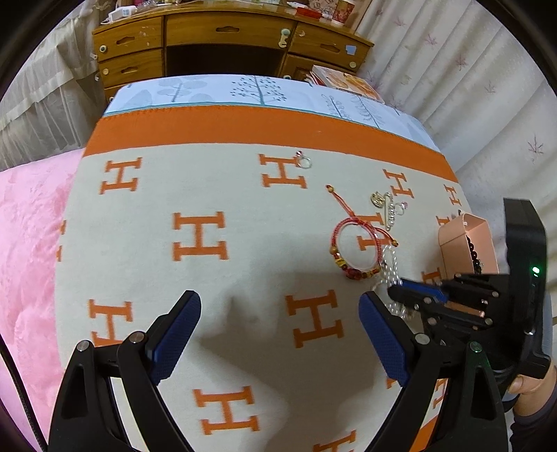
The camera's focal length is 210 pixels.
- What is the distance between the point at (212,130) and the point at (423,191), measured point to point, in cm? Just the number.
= 31.9
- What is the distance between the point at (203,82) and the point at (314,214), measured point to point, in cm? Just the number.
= 27.6
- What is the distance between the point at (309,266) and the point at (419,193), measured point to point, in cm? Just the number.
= 22.8
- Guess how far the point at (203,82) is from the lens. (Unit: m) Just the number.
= 0.261
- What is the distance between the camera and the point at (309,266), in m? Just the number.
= 0.186
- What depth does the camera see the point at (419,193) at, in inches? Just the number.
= 10.7
